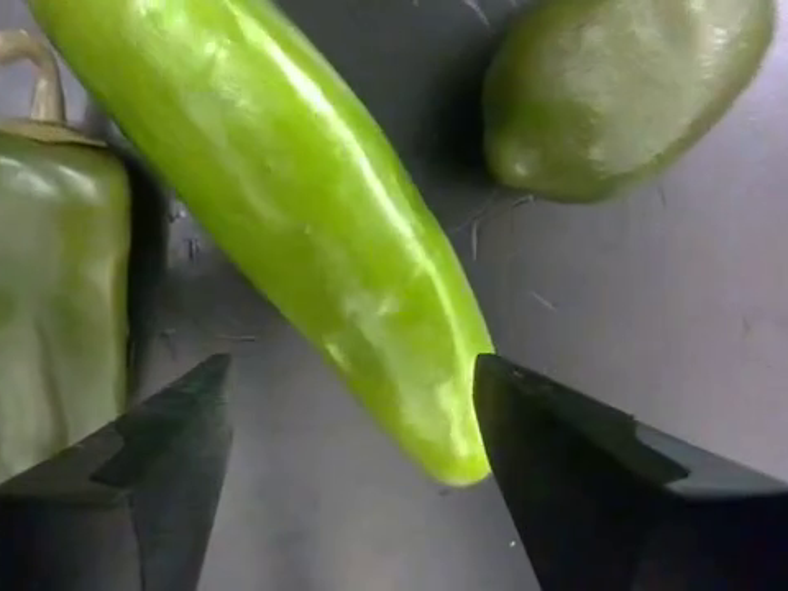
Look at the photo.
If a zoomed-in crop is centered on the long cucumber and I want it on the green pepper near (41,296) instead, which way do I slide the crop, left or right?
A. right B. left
B
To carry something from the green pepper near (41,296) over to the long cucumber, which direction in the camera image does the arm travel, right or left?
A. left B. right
B
